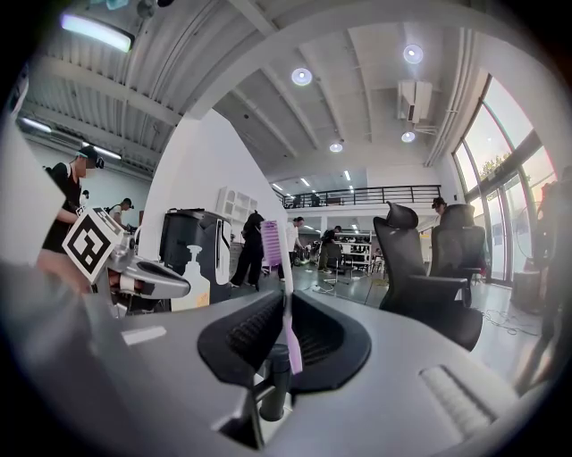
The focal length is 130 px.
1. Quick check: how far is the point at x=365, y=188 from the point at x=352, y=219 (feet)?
Approximately 4.4 feet.
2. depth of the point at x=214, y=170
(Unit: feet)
I'd say 7.9 feet.
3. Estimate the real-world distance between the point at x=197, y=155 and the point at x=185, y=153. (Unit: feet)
Around 2.9 feet.
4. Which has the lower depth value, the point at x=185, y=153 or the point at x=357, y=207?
The point at x=185, y=153 is closest.
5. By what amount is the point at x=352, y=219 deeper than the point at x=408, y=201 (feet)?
Around 4.8 feet, I think.
